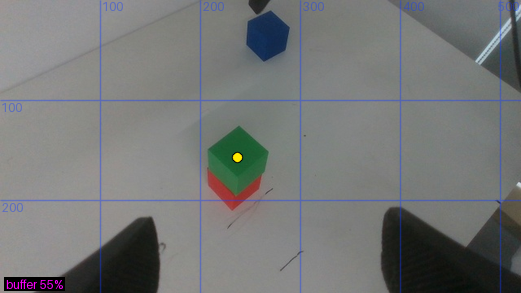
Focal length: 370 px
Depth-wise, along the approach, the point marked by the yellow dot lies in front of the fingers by 11 in.
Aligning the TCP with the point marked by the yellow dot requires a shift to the left.
